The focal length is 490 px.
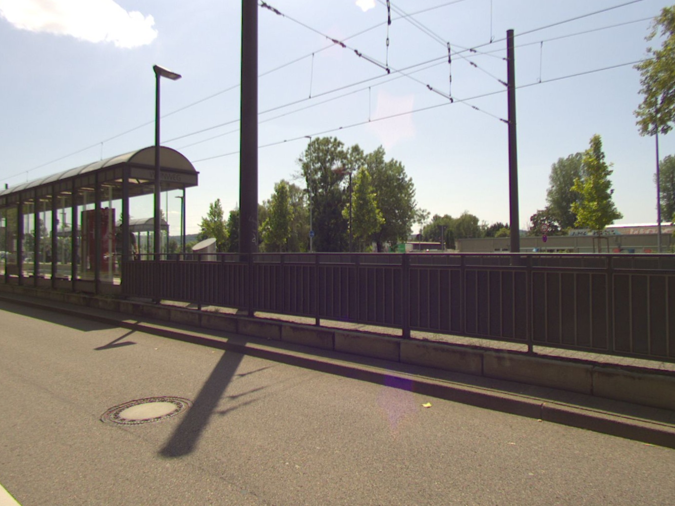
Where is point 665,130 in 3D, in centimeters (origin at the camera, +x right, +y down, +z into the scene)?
(1676, -611, 2513)

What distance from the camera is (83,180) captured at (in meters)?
11.9

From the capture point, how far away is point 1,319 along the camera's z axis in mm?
10415

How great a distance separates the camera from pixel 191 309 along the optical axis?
8.39 m

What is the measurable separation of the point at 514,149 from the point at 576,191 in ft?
53.8

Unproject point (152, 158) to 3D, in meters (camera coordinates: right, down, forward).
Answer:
(-4.12, -2.05, 10.91)

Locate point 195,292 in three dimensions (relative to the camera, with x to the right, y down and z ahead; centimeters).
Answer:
(-244, 65, 854)

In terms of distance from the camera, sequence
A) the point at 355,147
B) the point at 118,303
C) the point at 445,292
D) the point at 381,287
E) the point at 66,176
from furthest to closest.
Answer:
1. the point at 355,147
2. the point at 66,176
3. the point at 118,303
4. the point at 381,287
5. the point at 445,292

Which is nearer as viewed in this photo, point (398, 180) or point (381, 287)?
point (381, 287)

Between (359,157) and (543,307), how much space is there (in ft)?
200

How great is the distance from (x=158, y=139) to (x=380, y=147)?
5753 cm

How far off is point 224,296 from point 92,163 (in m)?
7.05

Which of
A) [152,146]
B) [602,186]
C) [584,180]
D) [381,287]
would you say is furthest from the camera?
[584,180]

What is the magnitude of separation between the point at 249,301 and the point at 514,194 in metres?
12.4

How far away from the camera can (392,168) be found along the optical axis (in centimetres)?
6813

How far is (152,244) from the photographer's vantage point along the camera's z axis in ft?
35.8

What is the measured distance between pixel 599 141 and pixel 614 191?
332 centimetres

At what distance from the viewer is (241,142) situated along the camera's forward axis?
821 centimetres

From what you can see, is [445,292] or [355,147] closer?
[445,292]

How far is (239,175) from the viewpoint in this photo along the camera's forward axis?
8231mm

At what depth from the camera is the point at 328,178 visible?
64339mm

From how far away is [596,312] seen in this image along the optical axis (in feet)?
14.3

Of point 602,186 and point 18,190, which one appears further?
point 602,186
